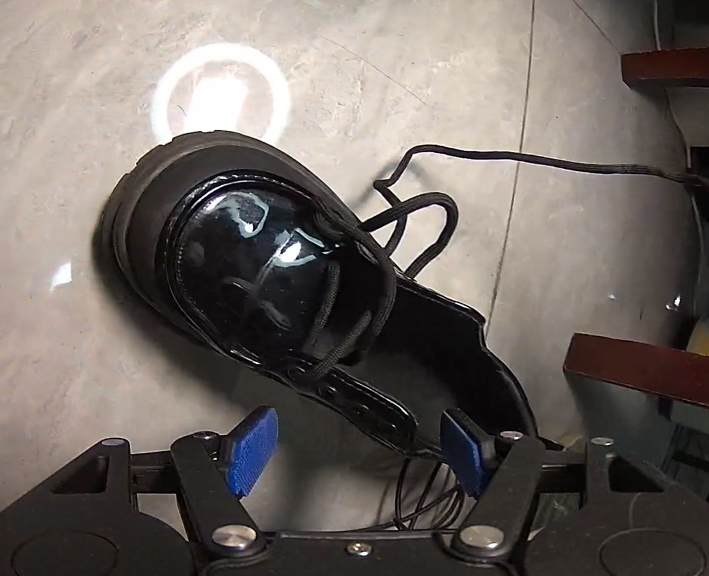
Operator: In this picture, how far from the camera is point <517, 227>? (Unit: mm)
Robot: I'd say 329 millimeters.
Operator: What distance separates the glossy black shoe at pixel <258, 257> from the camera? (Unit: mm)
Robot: It's about 158 millimeters away.
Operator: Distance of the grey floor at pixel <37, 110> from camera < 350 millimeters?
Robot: yes
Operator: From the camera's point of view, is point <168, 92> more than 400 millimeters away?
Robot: no
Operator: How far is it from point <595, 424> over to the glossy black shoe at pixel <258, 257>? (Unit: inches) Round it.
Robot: Somewhere around 21 inches.
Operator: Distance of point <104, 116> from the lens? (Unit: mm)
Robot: 169 millimeters, roughly.
